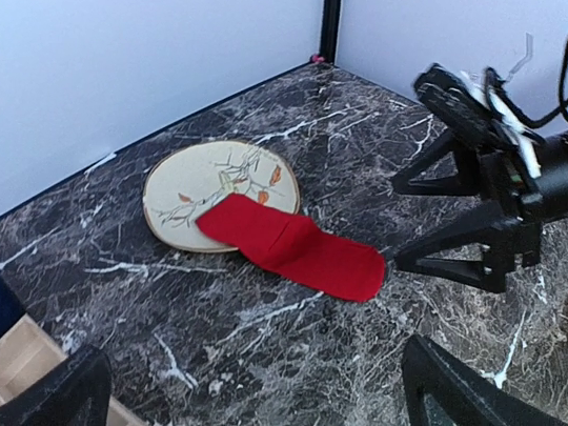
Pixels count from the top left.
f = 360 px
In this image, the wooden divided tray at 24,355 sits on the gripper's left.
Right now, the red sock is 29.9 cm from the gripper tips.
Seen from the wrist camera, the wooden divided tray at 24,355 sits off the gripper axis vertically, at 20.0 cm down.
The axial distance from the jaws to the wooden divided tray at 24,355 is 12.7 cm.
